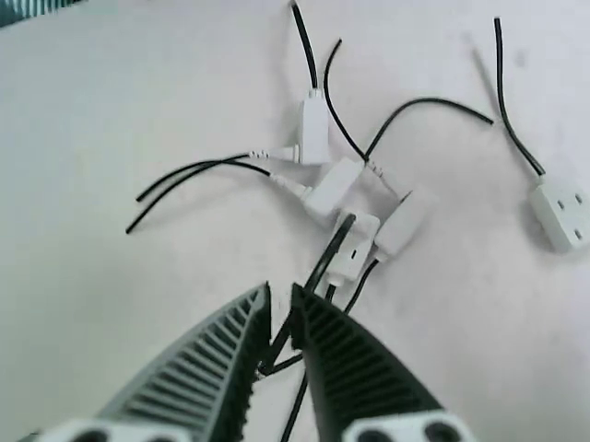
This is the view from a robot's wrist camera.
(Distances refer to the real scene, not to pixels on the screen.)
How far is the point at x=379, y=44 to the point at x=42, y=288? I get 323 mm.
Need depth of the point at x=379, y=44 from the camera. The point at x=379, y=44 sits about 318 mm away.
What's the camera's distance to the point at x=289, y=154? Somewhere near 303 mm.
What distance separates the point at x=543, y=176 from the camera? It's about 287 mm away.
